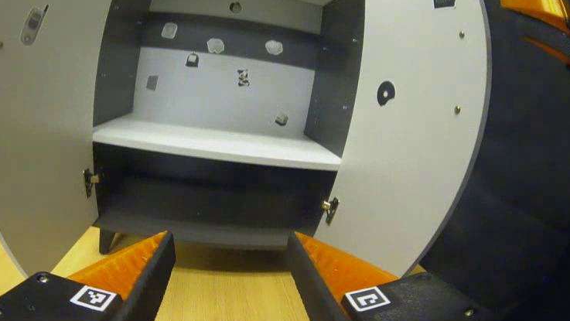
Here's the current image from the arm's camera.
Question: If I'm looking through this camera, how far away is the point at (61, 56), in cm?
Answer: 18.3 cm

Question: please estimate depth for the point at (93, 154)
Report lengths in cm.
Answer: 32.4 cm

Question: Depth of the point at (349, 158) from the viewer, in cm?
Answer: 40.9 cm

Question: Tell me if the point at (414, 189) is farther away than the point at (238, 61). (Y/N)
Answer: N

Question: Estimate depth: the point at (377, 242). Report lengths in cm.
Answer: 30.9 cm

Question: Quick one: depth of the point at (325, 83), in cm?
Answer: 56.1 cm

Question: Compute the norm of the vector from the point at (61, 56) to the point at (238, 61). Report lengths in cm.
Answer: 44.8 cm

Question: what's the real distance the point at (93, 154) to the point at (349, 158)
Report lengths in cm.
Answer: 43.5 cm

